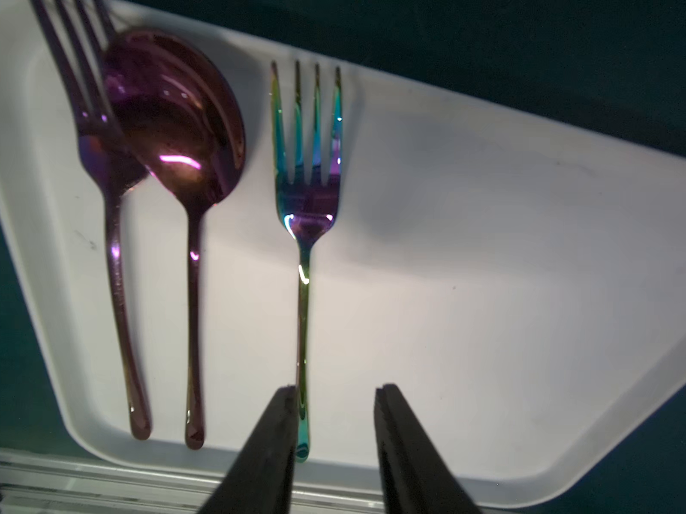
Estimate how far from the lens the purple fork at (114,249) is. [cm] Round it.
It's roughly 11 centimeters from the lens.
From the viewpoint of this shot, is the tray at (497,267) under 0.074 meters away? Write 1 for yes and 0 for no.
0
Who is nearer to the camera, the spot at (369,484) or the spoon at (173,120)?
I'd say the spoon at (173,120).
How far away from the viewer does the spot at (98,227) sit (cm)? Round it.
Somewhere near 11 centimeters.
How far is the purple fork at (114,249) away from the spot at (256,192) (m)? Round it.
Roughly 0.06 meters in a straight line.
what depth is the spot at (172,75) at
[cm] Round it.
8 centimeters.
